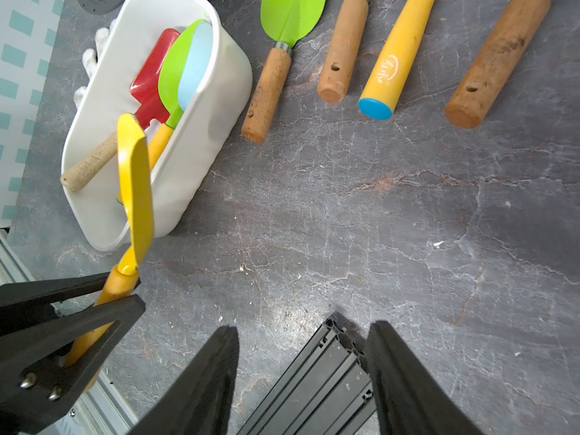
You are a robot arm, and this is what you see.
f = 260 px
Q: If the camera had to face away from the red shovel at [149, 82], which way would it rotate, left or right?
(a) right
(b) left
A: a
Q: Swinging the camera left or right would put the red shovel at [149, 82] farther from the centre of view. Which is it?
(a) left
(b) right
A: b
